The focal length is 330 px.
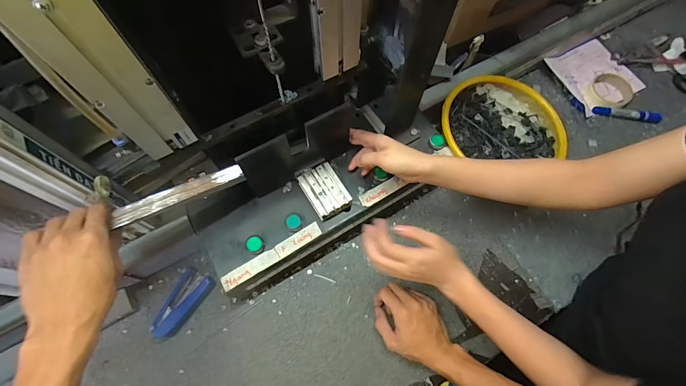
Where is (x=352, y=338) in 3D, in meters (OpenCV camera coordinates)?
(0.016, 0.241, 0.540)

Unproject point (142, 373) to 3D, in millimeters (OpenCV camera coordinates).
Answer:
(-318, 285, 518)

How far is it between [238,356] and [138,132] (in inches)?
14.96

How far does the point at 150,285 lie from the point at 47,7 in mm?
467

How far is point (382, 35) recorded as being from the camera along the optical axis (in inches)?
17.06

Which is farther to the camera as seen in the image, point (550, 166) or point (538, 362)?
point (550, 166)

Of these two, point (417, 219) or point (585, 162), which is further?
point (417, 219)

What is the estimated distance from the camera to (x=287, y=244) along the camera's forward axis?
0.52 m

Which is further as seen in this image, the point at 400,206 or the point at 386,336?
the point at 400,206

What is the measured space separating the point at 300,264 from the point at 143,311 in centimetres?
27.0

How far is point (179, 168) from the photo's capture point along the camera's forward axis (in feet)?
1.81

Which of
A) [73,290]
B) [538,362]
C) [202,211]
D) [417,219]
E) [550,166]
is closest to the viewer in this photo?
[73,290]

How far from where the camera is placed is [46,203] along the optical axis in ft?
1.24

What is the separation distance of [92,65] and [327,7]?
216mm

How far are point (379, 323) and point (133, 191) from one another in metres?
0.44

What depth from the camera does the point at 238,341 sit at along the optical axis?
0.54 metres

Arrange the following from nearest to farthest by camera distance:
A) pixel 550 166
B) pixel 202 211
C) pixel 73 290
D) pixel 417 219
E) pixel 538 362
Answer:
pixel 73 290, pixel 538 362, pixel 550 166, pixel 202 211, pixel 417 219

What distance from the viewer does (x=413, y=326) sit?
0.50 meters

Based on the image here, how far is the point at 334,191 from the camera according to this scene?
52.6 cm

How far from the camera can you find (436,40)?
0.41 m

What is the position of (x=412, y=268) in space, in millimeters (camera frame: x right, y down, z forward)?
(93, 101, 436)

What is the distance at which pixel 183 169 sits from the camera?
557mm

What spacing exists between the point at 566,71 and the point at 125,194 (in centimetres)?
91.9
